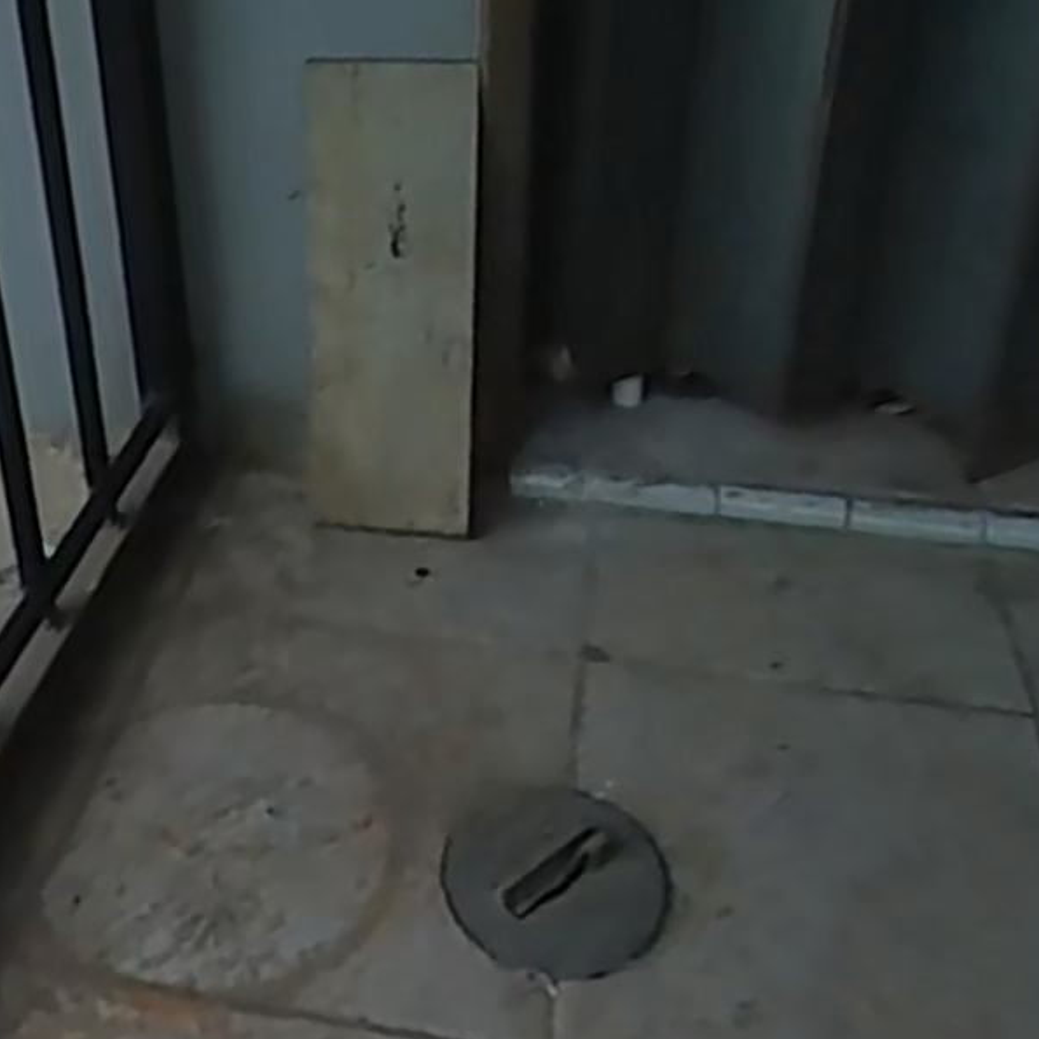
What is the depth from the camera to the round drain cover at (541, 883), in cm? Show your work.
Edge pixels: (441, 883), (671, 883)
True size across the view ≈ 13.4 cm
Size in pixels = 671 - 441 = 230 px
Focal length ≈ 1340 px
Distance = focal length × true size / size in pixels = 1340 × 13.4 / 230 = 78.1 cm
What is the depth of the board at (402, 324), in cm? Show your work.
Edge pixels: (390, 61), (390, 533)
True size across the view ≈ 35.9 cm
Size in pixels = 533 - 61 = 472 px
Distance = focal length × true size / size in pixels = 1340 × 35.9 / 472 = 101.9 cm
